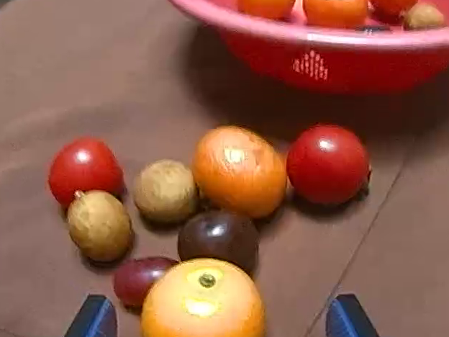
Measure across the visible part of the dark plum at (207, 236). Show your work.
Real size ≈ 2.8 cm
Opposite edges: (179, 230), (258, 247)
Apparent size = √((258 − 179)² + (247 − 230)²) = 81 px
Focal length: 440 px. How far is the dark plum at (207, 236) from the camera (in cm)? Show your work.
Depth = focal length × real size / apparent size = 440 × 2.8 / 81 = 15.2 cm
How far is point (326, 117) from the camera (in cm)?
20.6
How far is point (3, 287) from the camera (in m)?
0.170
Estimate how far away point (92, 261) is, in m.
0.173
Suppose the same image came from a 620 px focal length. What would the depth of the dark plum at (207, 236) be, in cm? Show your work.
Depth = focal length × real size / apparent size = 620 × 2.8 / 81 = 21.4 cm
